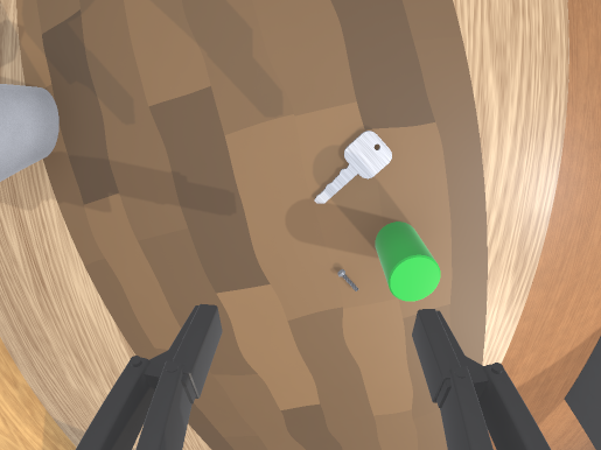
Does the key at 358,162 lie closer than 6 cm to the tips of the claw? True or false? false
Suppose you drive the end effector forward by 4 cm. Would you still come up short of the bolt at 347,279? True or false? true
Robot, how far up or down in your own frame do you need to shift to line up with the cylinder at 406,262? 0.7 cm up
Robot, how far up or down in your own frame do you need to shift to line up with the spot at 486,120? 8.0 cm up
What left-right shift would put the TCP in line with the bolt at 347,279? 2.0 cm to the right
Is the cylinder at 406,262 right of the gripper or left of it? right
